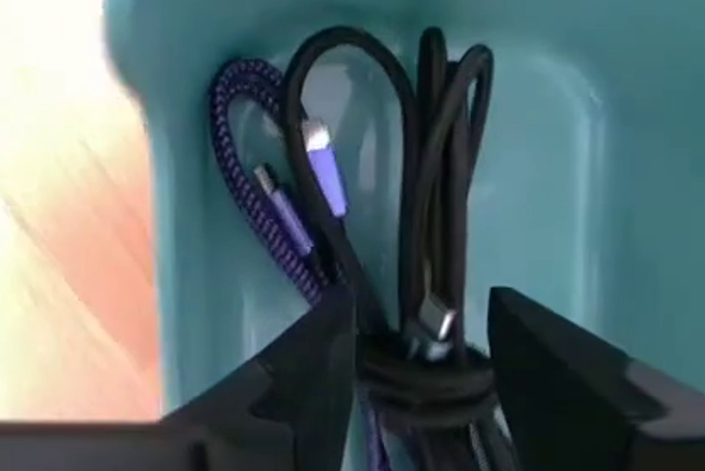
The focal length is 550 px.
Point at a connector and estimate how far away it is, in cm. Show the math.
Position in the image: (316, 133)
Edge pixels: (311, 120), (338, 216)
Size in pixels = √((338 − 311)² + (216 − 120)²) = 100 px
True size ≈ 2.4 cm
Depth = focal length × true size / size in pixels = 550 × 2.4 / 100 = 13.2 cm
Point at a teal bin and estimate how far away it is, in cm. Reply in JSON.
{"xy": [690, 194], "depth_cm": 14.5}
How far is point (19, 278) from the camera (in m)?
0.13
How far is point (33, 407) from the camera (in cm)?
13.6
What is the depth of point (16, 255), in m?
0.13
